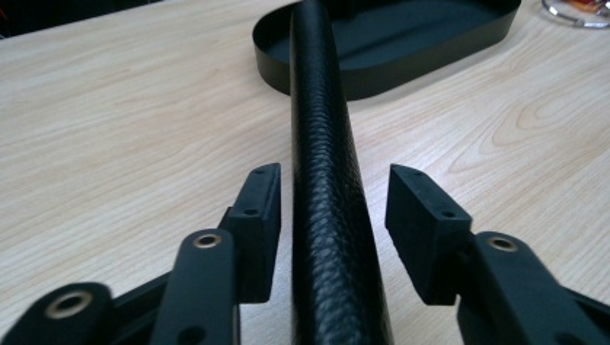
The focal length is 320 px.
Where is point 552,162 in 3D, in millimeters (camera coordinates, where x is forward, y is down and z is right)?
(208, -7, 164)

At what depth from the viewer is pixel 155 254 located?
0.175m

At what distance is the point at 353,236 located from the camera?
76 millimetres

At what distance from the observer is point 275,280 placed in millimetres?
162

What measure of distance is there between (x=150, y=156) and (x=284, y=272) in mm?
136

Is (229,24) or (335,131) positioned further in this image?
(229,24)

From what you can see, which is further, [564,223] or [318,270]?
[564,223]

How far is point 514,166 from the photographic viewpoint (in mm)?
207

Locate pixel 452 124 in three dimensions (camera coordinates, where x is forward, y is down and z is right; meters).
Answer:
(0.238, -0.036, 0.111)

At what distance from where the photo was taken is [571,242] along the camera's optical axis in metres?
0.169

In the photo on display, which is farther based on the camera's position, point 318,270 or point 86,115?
point 86,115

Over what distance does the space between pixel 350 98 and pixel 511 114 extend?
12.5 cm

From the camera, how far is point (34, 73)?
1.045 feet

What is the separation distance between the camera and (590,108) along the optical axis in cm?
24.3

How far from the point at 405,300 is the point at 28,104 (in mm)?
348

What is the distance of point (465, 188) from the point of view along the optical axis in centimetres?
19.6

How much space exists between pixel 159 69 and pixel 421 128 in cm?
25.7
